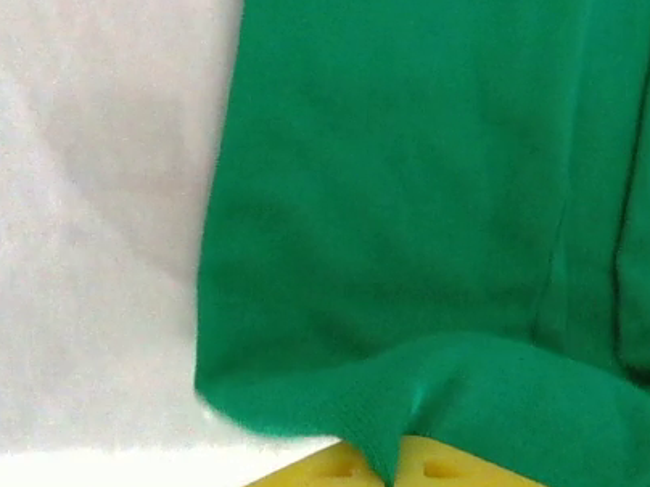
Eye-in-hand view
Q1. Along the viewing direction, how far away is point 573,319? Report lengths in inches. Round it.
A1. 8 in

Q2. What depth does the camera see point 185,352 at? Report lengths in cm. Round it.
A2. 18 cm

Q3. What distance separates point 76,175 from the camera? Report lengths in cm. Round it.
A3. 16 cm

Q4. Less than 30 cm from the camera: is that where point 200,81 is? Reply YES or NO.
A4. YES

